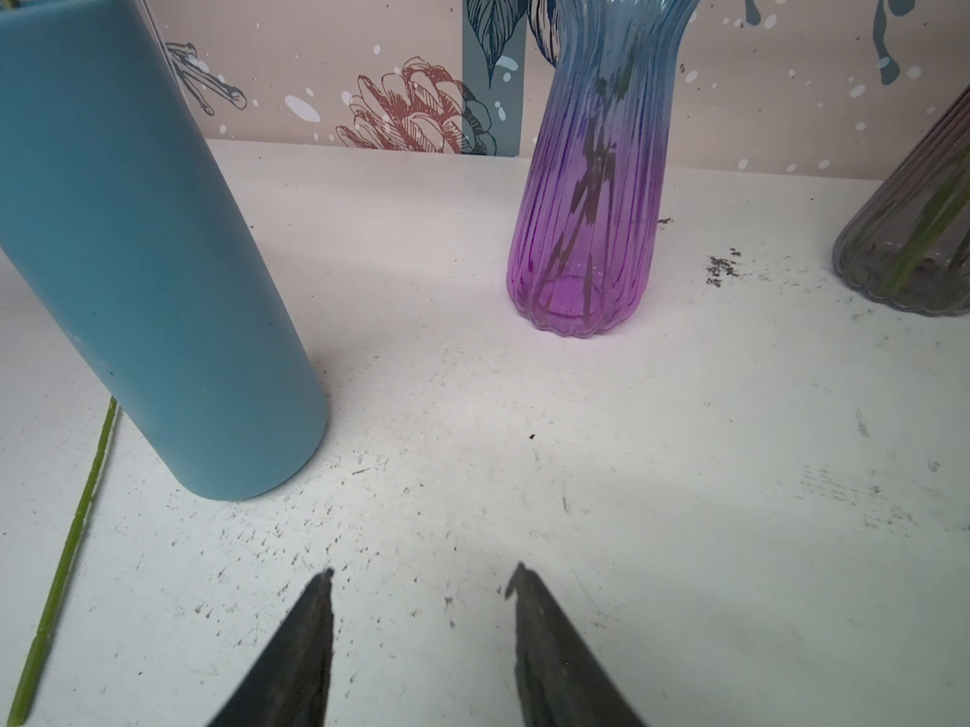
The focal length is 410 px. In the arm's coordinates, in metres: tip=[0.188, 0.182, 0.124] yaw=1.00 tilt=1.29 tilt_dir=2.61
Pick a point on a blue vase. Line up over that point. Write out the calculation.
Blue vase: at (128, 252)
Spot straight below the gripper: (451, 698)
Error right in the picture ≈ -0.102 m
Error up in the picture ≈ 0.098 m
Picture right, in the arm's axes = (cos(yaw), sin(yaw)) = (cos(1.00), sin(1.00)) = (0.540, 0.841)
Picture up, in the arm's axes = (-sin(yaw), cos(yaw)) = (-0.841, 0.540)
Move = error right × picture right + error up × picture up = -0.102 × (0.540, 0.841) + 0.098 × (-0.841, 0.540) = (-0.137, -0.033) m
Goal = tip + move = (0.188, 0.182) + (-0.137, -0.033) = (0.051, 0.149) m
Distance to move = √((-0.137)² + (-0.033)²) = 0.141 m
Lined up to begin with (within 0.02 m)? 0.141 ≥ 0.02, so no
